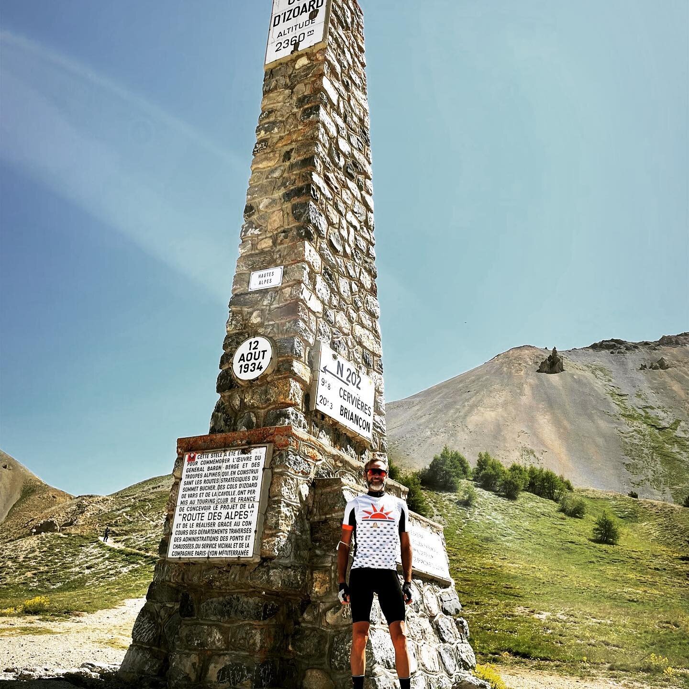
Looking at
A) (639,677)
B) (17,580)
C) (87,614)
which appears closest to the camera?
(87,614)

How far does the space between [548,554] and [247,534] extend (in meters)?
31.5

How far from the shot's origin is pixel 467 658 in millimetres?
5250

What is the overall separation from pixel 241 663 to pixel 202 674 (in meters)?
0.33

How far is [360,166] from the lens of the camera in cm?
705

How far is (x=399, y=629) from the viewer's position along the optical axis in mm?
3523

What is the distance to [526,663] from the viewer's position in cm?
1413

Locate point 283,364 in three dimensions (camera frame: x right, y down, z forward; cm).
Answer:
(-55, 18, 498)

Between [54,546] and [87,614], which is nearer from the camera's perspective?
[87,614]

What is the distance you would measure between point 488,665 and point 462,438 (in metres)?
58.7

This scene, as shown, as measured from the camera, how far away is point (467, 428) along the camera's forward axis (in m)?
72.1

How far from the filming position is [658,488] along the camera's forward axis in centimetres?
5956

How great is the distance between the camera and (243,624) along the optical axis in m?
4.05

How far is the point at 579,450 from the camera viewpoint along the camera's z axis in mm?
69125

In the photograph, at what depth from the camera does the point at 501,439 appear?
70.1m

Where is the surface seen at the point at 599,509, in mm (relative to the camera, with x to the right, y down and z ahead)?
(19806, 12814, 43188)

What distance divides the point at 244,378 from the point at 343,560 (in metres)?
2.00

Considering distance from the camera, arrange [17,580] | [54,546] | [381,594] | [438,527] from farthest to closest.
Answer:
[54,546]
[17,580]
[438,527]
[381,594]

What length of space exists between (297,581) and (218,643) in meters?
0.70

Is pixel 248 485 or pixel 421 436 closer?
pixel 248 485

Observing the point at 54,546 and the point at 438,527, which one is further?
the point at 54,546

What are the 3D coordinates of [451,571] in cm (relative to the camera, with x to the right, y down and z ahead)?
(491, 1041, 2552)

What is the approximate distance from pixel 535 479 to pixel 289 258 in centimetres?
4676
